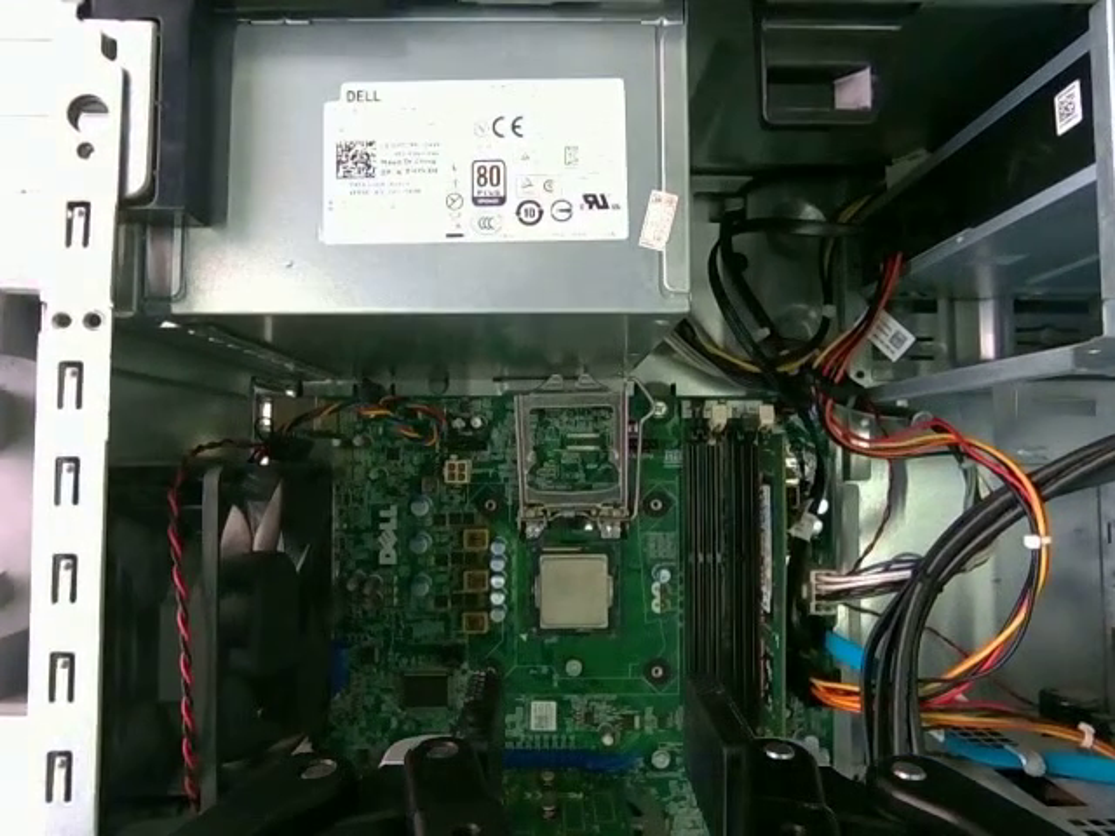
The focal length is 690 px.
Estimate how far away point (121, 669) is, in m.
0.165
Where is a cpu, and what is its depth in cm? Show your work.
Pixel: (574, 594)
Edge pixels: (572, 629), (576, 552)
Size in the image = √((576 - 572)² + (629 - 552)²) = 77 px
Actual size ≈ 3.4 cm
Distance from the camera = focal length · actual size / size in the image = 690 · 3.4 / 77 = 30.5 cm
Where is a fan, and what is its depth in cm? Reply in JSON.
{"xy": [263, 610], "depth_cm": 20.5}
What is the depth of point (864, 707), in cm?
25.5
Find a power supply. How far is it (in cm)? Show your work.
Pixel: (438, 175)
Edge pixels: (227, 202), (685, 189)
Size in the image = √((685 - 227)² + (202 - 189)²) = 458 px
Actual size ≈ 11.8 cm
Distance from the camera = focal length · actual size / size in the image = 690 · 11.8 / 458 = 17.8 cm
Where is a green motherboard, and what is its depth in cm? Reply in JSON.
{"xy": [420, 610], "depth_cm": 31.1}
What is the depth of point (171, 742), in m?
0.171
